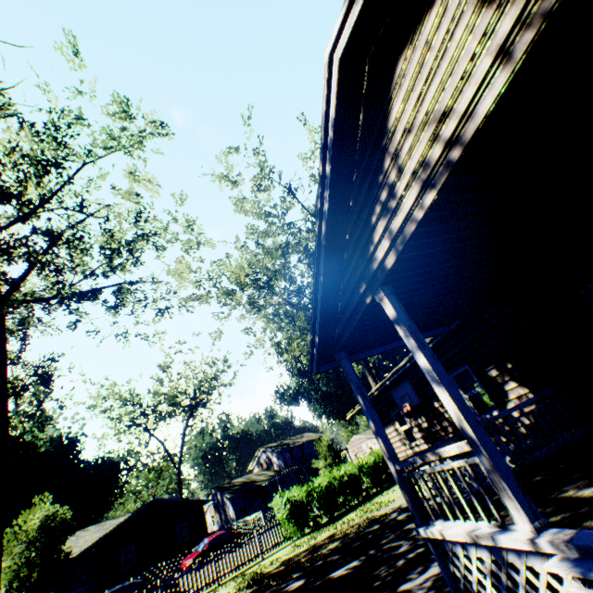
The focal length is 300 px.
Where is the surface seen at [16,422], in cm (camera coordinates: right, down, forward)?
(-1362, 610, 1441)

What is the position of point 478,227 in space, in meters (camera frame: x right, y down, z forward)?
(2.74, -1.04, 4.46)

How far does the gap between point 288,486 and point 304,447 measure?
7.17 m

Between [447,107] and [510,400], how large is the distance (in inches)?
342

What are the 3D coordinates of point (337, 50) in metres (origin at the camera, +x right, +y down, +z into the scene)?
(0.53, -3.14, 3.78)

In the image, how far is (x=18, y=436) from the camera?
40.0 m

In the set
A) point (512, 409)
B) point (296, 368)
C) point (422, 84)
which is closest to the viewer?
point (422, 84)

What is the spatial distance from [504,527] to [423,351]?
2.24 metres

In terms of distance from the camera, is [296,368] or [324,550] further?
[296,368]

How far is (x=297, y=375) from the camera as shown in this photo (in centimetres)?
5138

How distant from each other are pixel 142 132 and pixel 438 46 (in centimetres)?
1532

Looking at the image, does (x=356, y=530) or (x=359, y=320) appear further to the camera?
(x=356, y=530)

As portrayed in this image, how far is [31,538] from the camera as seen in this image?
68.9ft

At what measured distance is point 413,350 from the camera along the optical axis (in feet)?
14.5

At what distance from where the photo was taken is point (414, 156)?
365 cm

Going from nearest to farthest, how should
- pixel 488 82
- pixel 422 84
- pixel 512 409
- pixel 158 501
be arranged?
pixel 488 82, pixel 422 84, pixel 512 409, pixel 158 501

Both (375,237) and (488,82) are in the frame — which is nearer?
(488,82)

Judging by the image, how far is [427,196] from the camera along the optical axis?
3.60 metres

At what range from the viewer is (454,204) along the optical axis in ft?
12.3

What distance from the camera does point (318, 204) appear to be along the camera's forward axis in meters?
4.96

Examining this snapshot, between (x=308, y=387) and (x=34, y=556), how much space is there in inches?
1472

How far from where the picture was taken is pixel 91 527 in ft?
101

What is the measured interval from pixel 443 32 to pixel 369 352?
621 cm
